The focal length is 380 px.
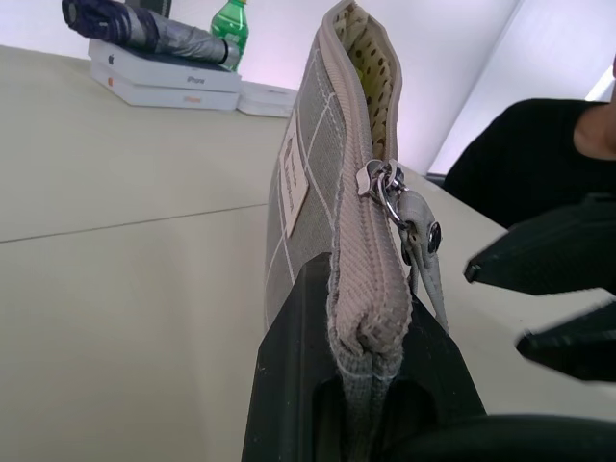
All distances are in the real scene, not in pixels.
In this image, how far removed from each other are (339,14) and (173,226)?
0.186 meters

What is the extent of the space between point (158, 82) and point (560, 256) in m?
0.468

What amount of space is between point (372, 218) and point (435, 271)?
0.095 feet

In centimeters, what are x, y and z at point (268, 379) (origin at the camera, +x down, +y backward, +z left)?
(2.4, -6.1, 0.6)

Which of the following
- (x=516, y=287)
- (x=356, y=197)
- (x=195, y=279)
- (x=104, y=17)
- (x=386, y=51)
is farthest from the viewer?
(x=104, y=17)

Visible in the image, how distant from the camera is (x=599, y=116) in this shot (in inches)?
28.73

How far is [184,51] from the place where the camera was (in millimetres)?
501

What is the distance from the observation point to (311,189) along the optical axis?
0.127 metres

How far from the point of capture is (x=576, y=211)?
0.389 feet

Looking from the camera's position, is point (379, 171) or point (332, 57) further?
point (332, 57)

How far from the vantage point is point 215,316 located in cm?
21.3

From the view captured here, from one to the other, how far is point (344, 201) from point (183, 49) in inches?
20.12

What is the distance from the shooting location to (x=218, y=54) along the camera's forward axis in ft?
1.816

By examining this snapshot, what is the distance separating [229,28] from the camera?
23.09 inches

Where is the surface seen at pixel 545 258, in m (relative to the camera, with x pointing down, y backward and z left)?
(0.008, -0.114, -0.073)

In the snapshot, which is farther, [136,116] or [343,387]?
[136,116]

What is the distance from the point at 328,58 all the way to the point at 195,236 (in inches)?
7.13

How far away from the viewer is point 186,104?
50.3 centimetres

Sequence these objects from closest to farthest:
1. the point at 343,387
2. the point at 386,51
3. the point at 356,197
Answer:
the point at 343,387
the point at 356,197
the point at 386,51

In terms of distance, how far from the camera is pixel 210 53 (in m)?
0.539

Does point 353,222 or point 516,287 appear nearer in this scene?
point 353,222

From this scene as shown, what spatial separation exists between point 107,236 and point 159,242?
0.032m

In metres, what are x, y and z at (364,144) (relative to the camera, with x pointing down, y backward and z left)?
(-0.021, -0.091, -0.014)
